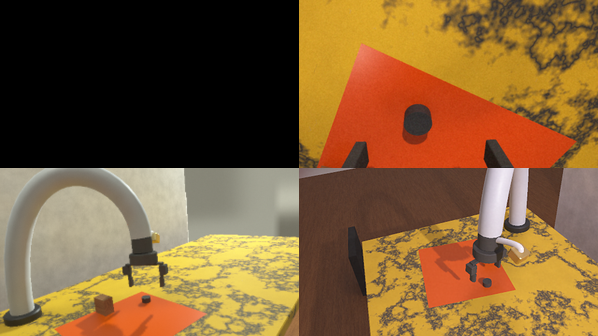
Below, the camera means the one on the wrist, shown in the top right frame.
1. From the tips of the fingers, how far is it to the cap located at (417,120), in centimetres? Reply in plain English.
The gap from the gripper tips to the cap located at (417,120) is around 3.2 cm.
